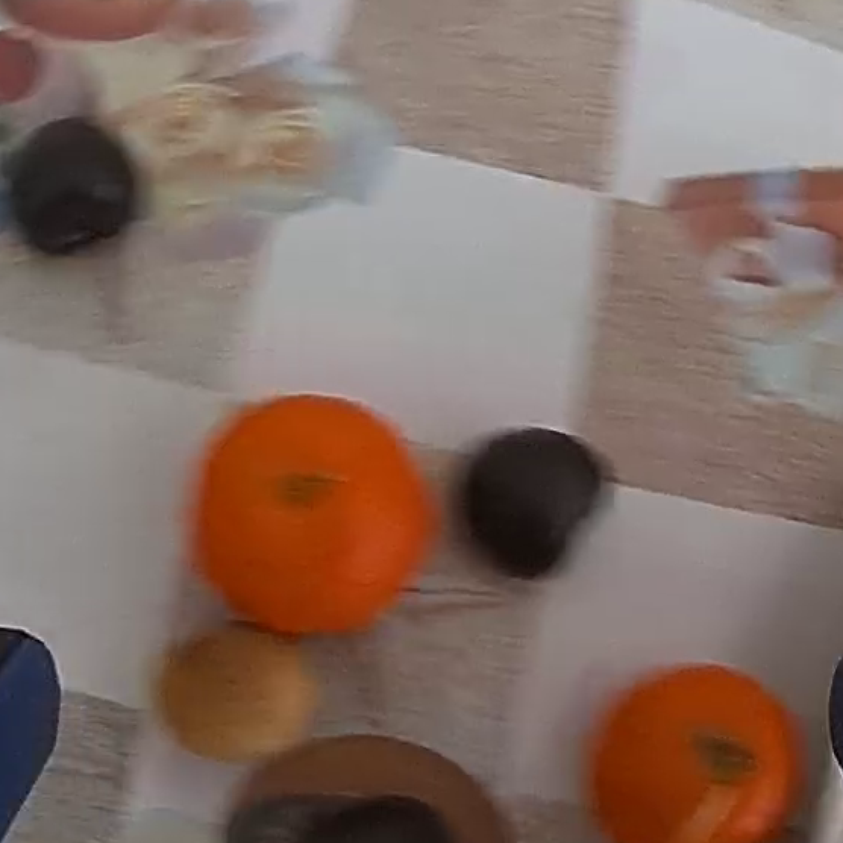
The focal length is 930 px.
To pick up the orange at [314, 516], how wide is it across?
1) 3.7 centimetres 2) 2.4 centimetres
1
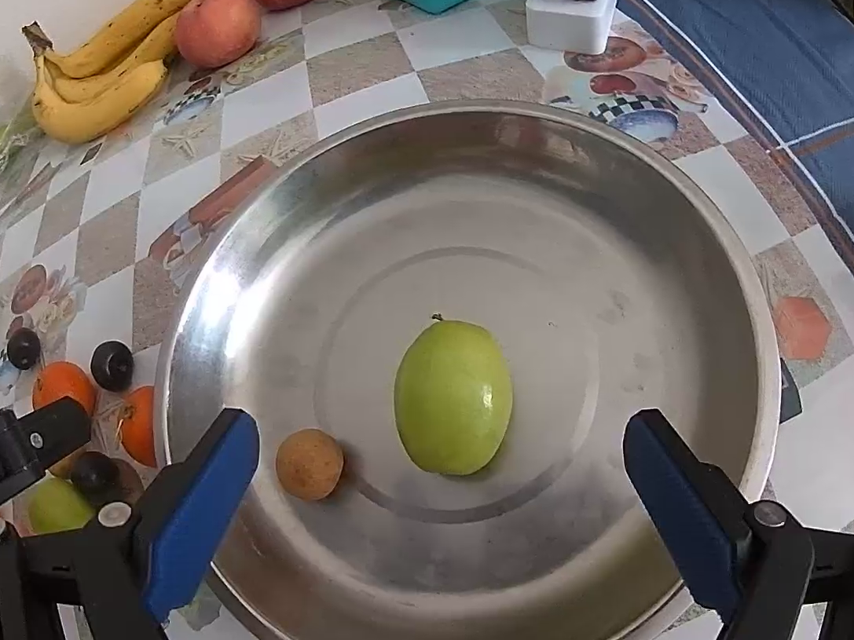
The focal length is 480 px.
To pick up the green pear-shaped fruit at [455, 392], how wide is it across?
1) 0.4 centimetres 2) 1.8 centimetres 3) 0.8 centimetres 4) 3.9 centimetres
4
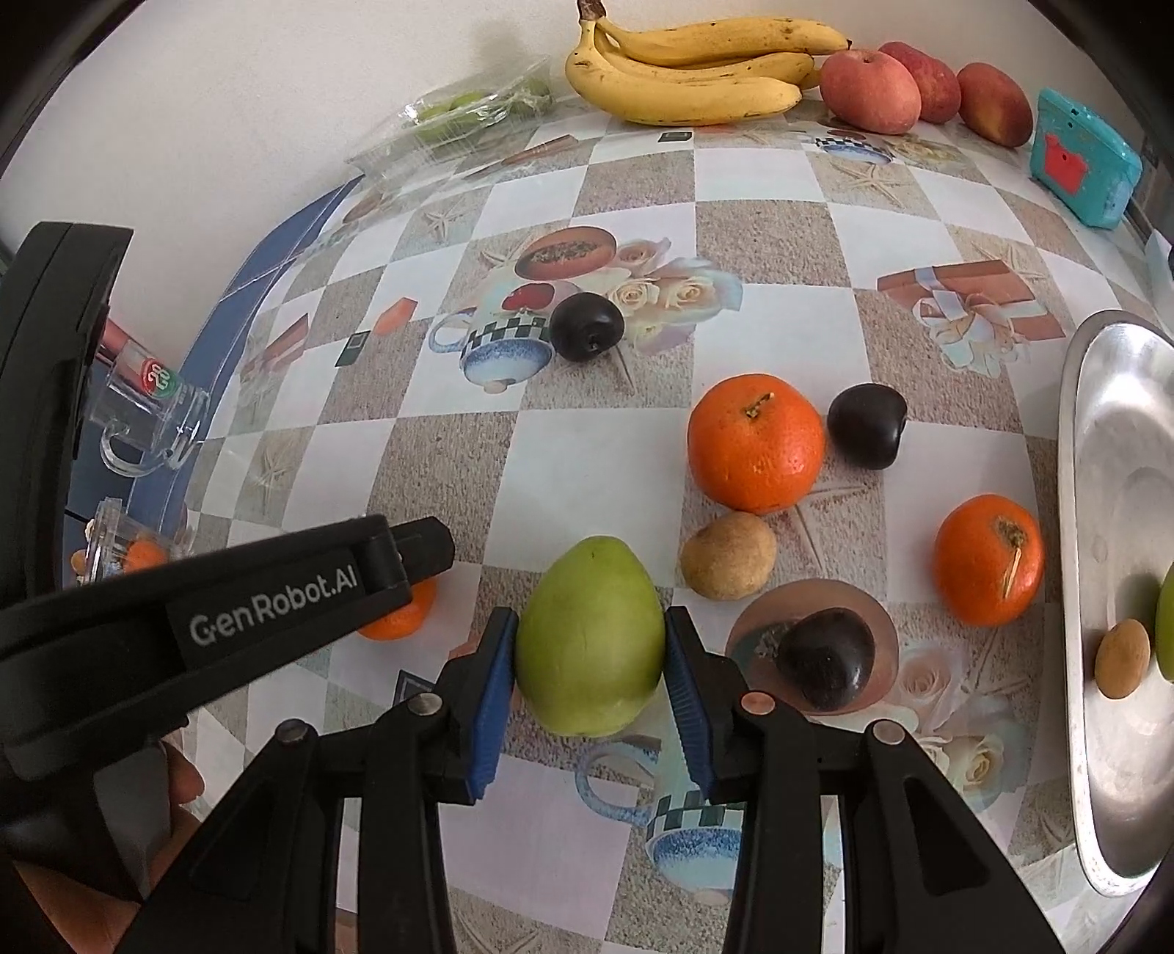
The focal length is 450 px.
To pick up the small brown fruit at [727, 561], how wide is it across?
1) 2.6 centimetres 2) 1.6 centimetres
1
